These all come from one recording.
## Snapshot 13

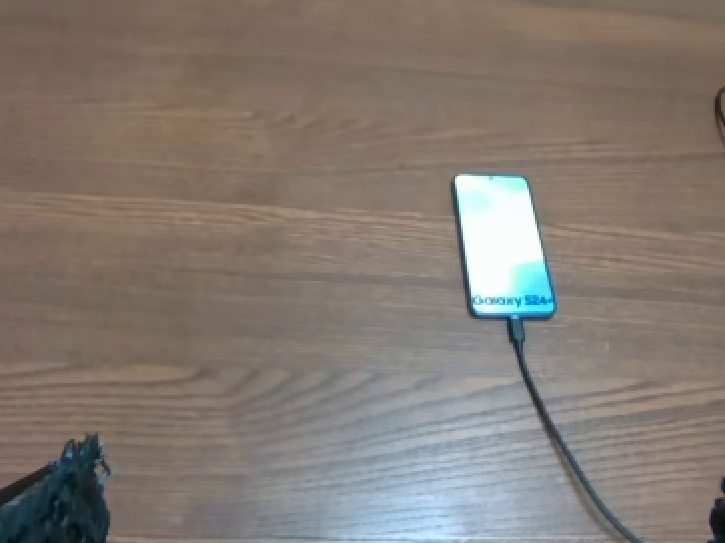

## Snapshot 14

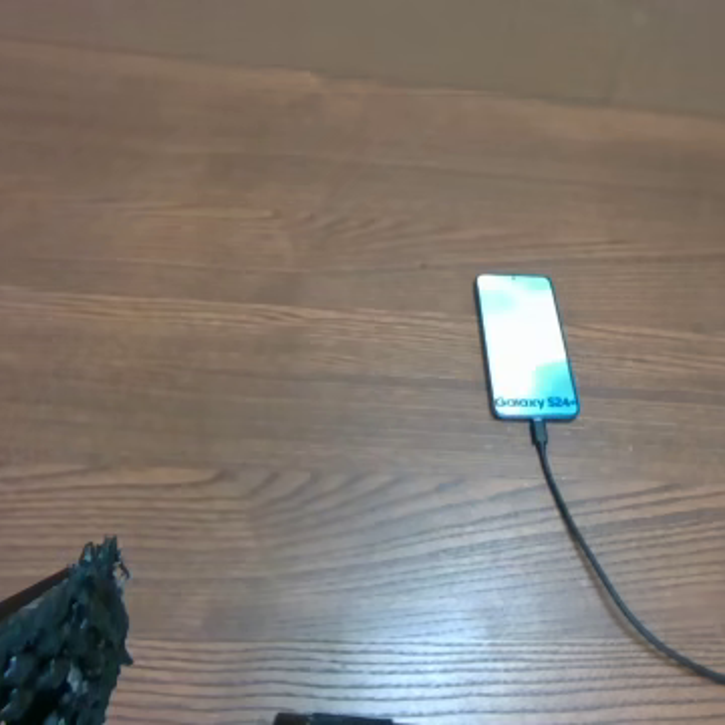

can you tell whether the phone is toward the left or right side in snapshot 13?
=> Right
